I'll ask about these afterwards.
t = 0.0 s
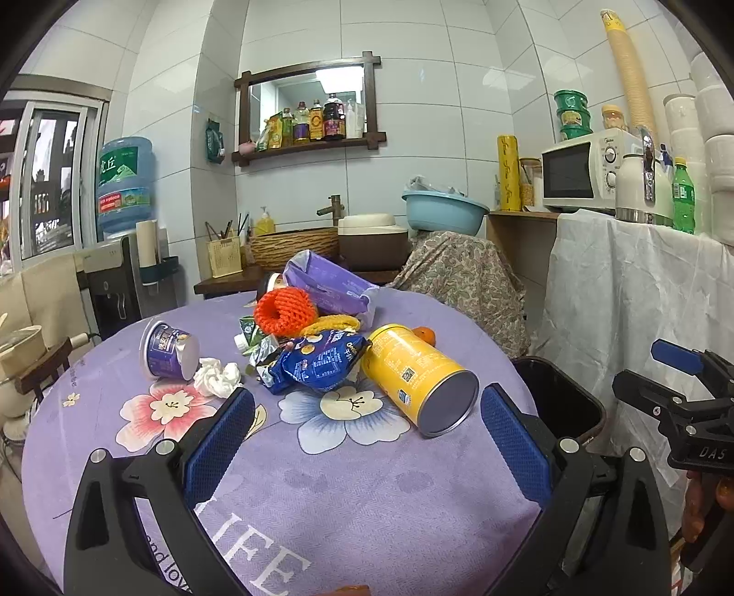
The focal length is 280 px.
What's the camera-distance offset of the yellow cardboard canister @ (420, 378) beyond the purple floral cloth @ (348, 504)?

5.8 centimeters

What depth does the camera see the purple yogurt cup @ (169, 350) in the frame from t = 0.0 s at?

28.5 centimeters

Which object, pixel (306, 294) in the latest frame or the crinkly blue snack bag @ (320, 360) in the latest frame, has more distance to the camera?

Pixel (306, 294) in the latest frame

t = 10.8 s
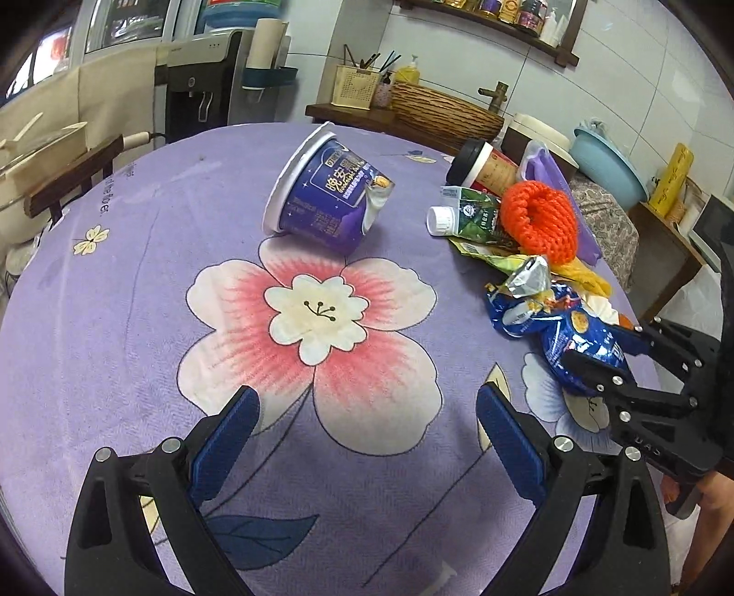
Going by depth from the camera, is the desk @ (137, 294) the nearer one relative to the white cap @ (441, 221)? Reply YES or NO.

YES

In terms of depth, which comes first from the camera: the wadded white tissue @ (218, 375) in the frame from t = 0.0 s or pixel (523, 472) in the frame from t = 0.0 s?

Pixel (523, 472) in the frame from t = 0.0 s

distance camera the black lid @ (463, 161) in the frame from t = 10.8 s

29.0 centimeters

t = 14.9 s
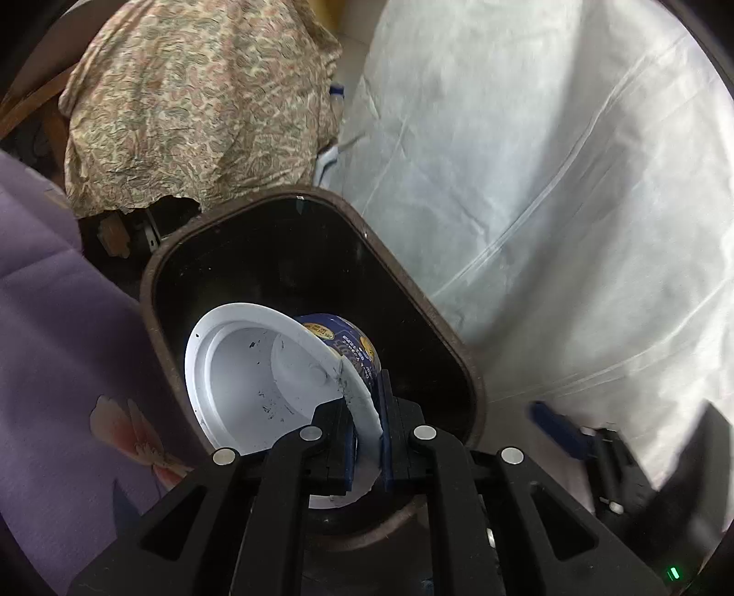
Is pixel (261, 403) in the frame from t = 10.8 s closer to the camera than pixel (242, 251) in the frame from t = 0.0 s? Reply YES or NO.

YES

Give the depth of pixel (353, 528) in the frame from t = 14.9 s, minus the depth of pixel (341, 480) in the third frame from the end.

-3.1 centimeters

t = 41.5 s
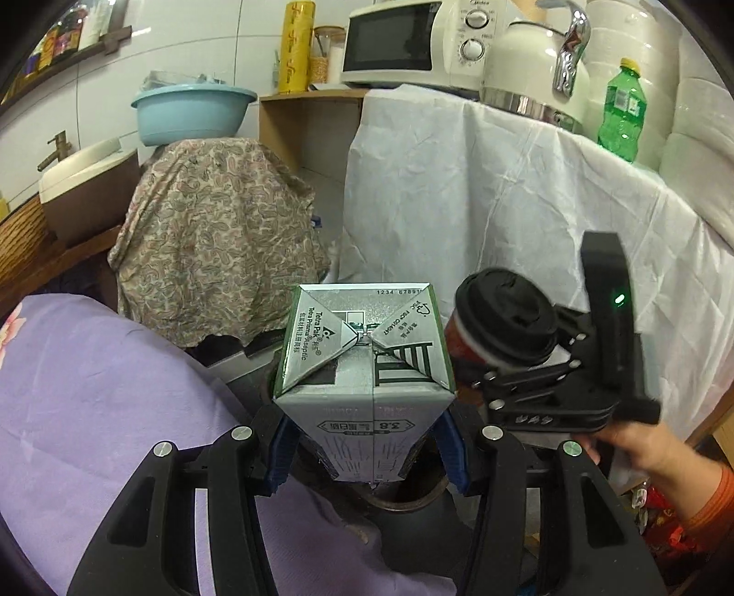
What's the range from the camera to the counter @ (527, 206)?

28.7 centimeters

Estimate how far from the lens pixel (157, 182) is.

40.4 centimeters

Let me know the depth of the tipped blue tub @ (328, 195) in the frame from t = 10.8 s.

15.4 centimeters

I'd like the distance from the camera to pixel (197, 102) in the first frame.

78.5 centimeters

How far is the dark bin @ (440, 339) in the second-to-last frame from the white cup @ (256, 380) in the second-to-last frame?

16.0 centimeters

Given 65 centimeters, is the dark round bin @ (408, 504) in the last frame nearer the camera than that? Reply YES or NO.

YES

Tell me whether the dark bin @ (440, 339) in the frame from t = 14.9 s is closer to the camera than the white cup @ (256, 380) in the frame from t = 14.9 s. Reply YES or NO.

NO

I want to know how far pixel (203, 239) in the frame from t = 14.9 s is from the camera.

22.3 centimeters

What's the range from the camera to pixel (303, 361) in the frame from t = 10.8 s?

14.0 centimeters

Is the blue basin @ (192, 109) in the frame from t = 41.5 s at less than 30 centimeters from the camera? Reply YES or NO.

NO

